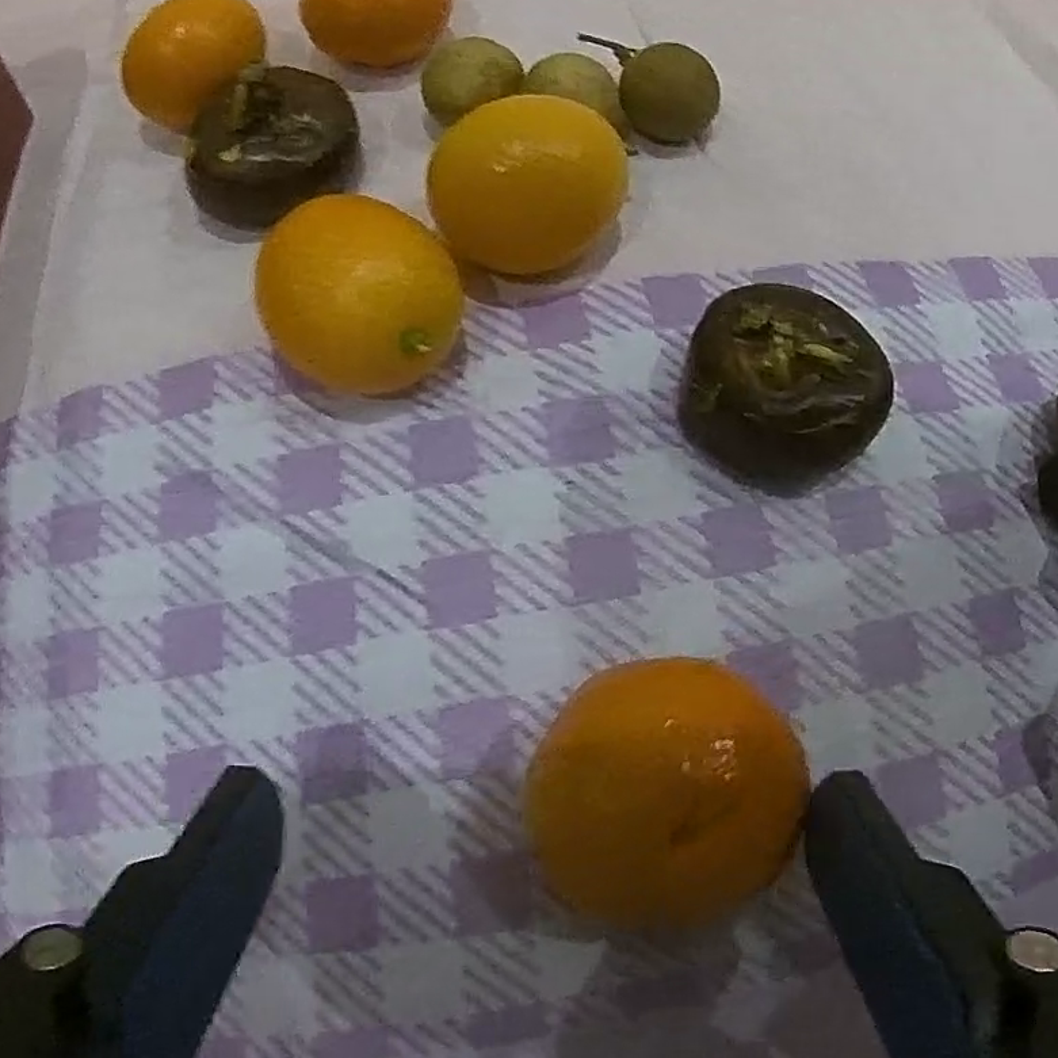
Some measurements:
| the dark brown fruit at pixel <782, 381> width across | 4.0 centimetres |
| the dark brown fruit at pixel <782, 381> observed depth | 14.9 centimetres |
